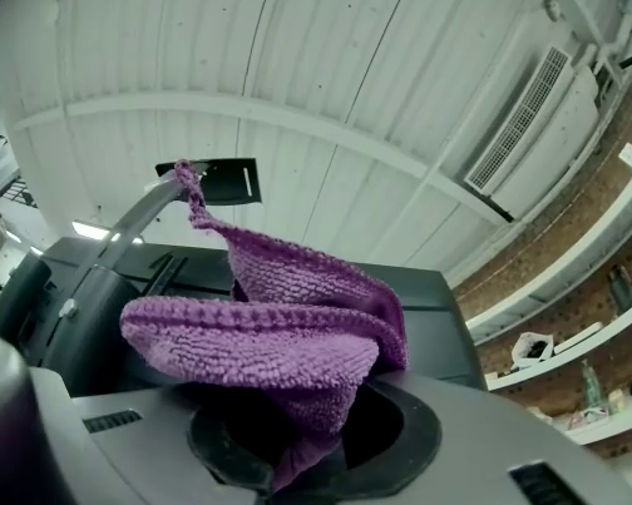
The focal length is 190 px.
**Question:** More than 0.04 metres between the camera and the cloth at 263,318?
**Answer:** Yep.

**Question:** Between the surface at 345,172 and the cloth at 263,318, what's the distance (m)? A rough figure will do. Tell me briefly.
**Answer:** ~1.6 metres

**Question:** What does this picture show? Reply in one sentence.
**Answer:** A purple cloth sits in front of the camera, above a grey and black device, with a white ceiling overhead.

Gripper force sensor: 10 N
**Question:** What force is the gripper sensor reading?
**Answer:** 10 N

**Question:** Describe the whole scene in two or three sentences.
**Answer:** The camera looks up past a grey and black device, with a folded purple cloth in the middle of the view. Above is a white panelled ceiling with a long vented unit that looks like an air conditioner. On the right, white shelves holding various items run along a brown wall.

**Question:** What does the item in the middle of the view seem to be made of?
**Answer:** Soft, textured fabric

